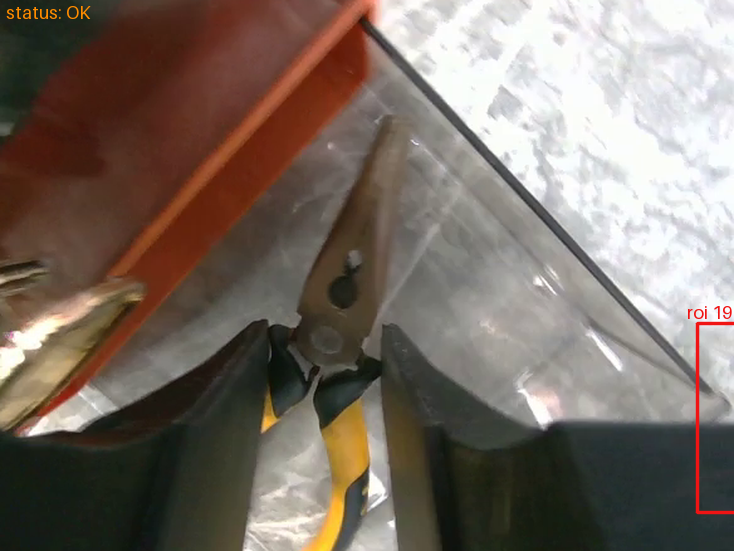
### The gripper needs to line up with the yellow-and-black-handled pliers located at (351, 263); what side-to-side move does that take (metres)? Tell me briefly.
It comes to 0.008 metres right.

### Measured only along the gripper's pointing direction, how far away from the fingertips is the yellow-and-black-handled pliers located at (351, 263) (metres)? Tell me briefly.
About 0.006 metres along the axis.

